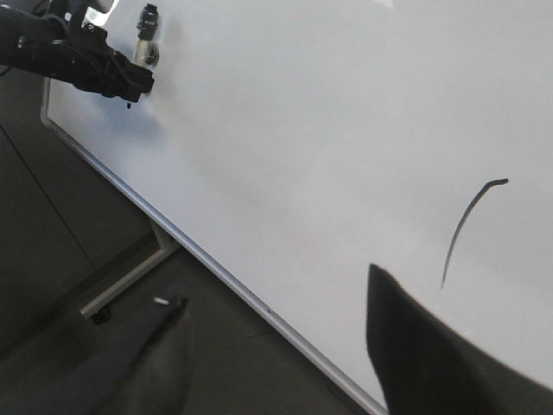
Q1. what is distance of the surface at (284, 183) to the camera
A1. 0.461 metres

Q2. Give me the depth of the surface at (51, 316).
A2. 1.191 metres

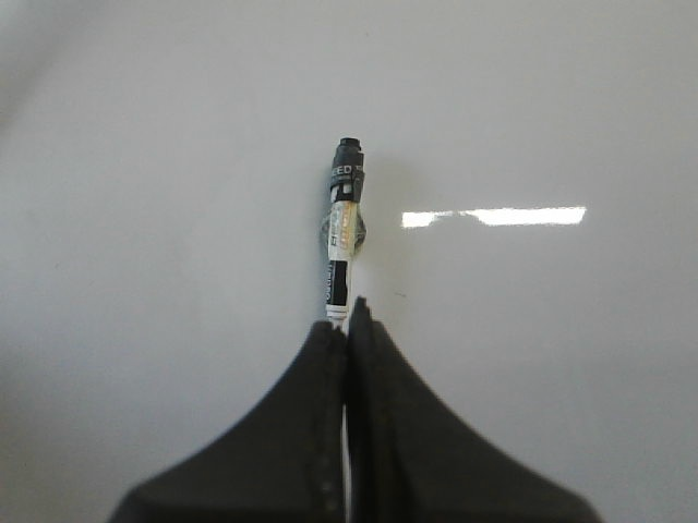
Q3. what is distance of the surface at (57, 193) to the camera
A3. 0.372 metres

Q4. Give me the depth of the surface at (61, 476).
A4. 0.363 metres

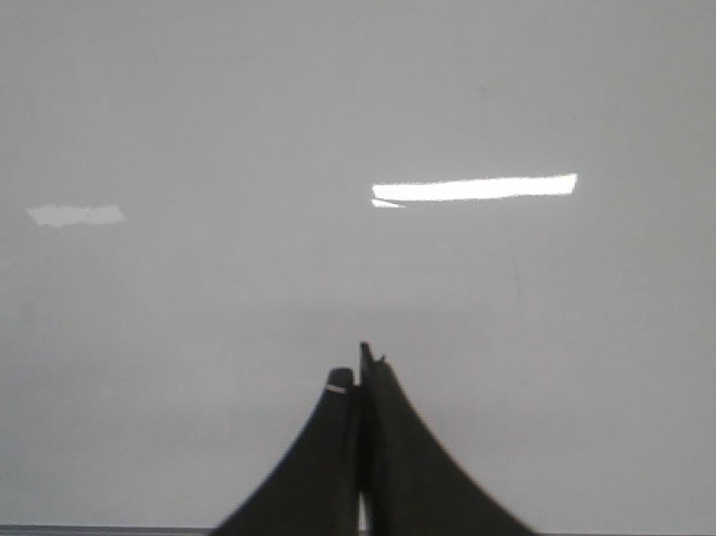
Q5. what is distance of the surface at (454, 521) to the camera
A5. 0.066 metres

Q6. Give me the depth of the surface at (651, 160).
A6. 0.341 metres

